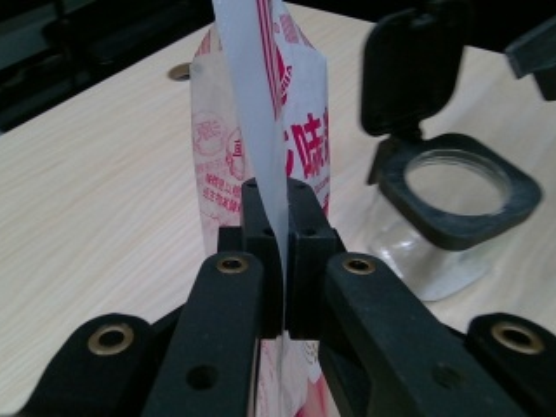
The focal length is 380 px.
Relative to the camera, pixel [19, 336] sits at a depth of 26.4 cm.
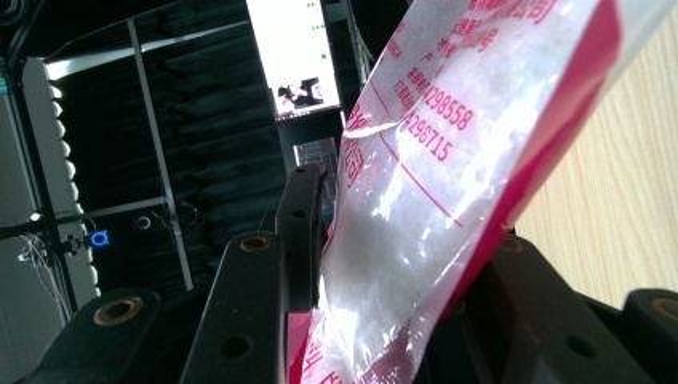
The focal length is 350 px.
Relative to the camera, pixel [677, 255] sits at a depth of 24.5 cm.
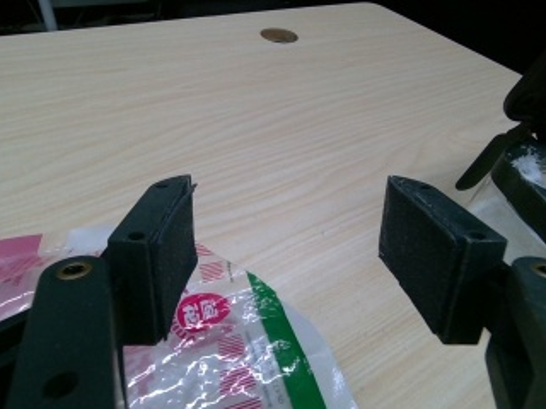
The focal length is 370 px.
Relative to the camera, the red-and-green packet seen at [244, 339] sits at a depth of 15.1 cm.
